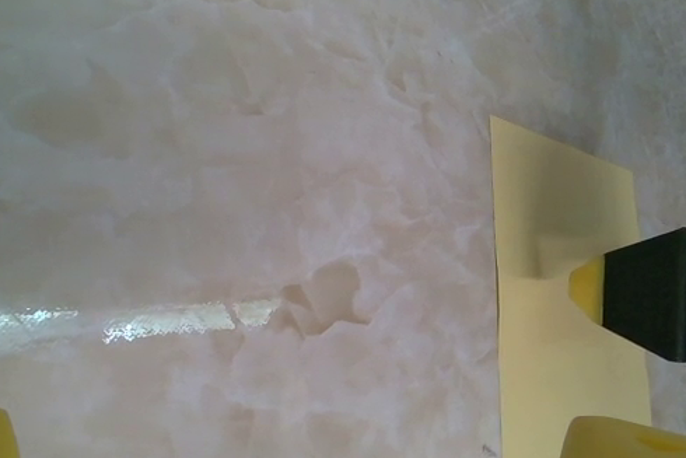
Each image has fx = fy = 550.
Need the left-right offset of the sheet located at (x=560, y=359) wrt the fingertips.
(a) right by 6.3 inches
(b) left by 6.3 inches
a
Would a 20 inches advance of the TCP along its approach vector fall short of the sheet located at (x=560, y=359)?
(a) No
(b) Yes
a
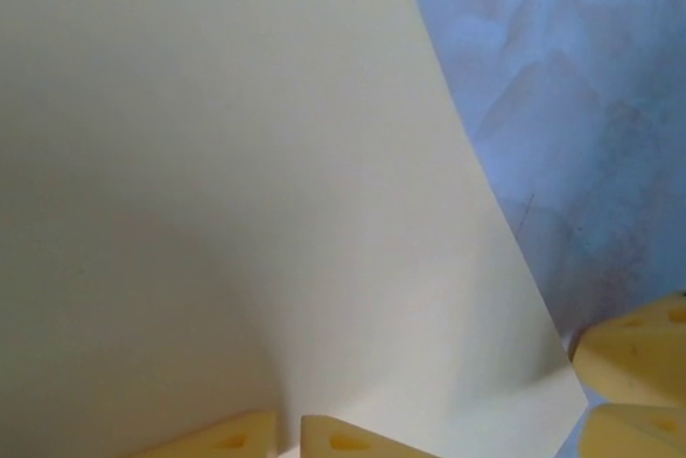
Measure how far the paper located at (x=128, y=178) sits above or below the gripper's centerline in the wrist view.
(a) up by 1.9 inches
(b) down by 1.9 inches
a
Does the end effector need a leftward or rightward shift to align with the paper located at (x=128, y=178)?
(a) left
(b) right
a
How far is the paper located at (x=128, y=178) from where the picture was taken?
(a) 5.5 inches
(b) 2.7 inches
b
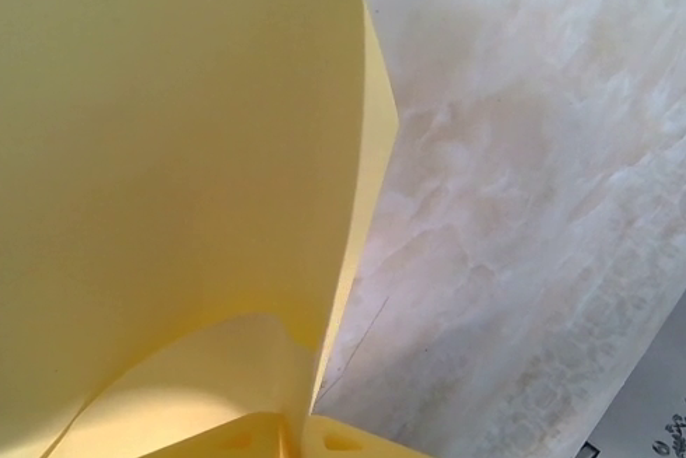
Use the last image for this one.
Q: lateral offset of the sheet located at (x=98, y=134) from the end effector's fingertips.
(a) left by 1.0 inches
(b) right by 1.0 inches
a
